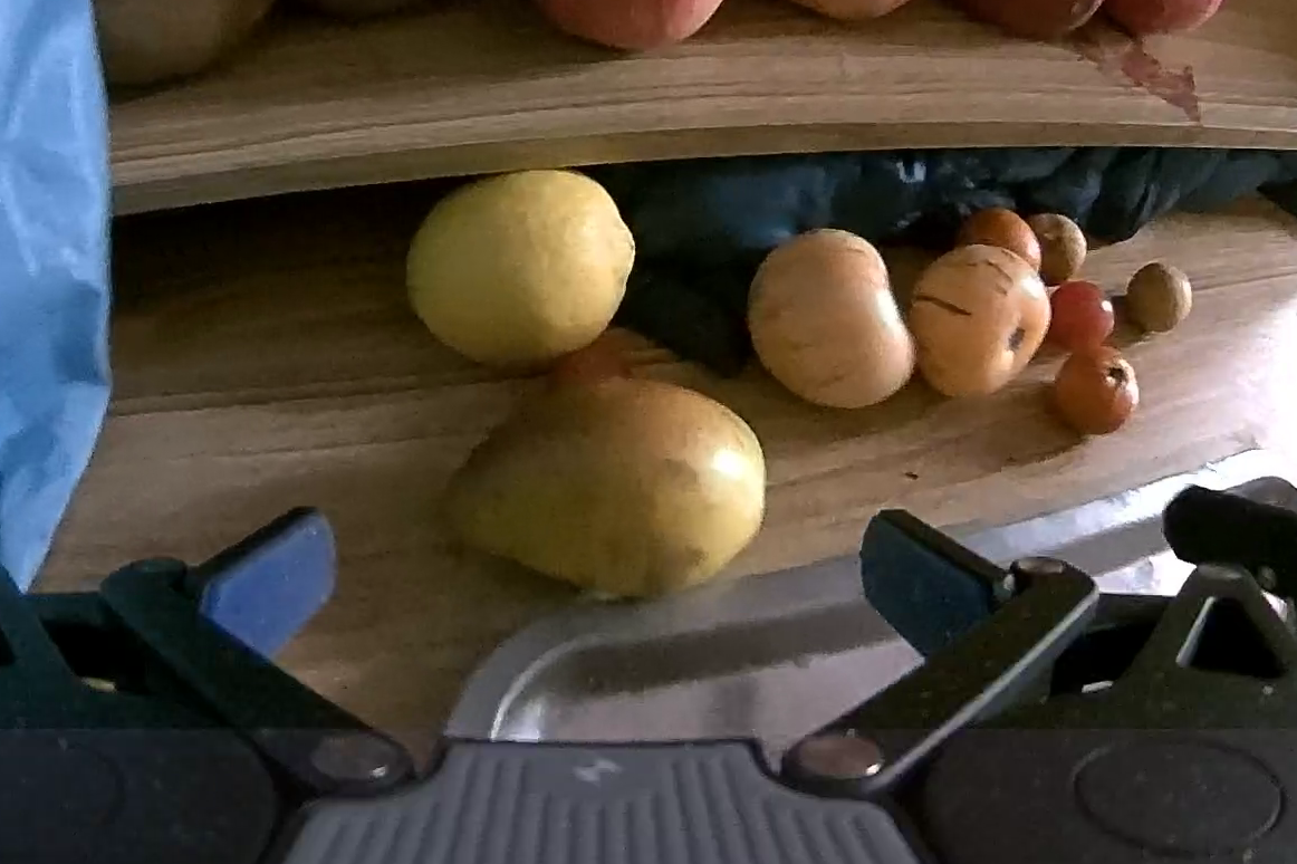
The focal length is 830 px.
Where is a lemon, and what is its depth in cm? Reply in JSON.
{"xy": [519, 264], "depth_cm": 20.9}
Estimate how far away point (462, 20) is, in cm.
23.0
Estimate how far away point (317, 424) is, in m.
0.227
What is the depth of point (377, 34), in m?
0.225
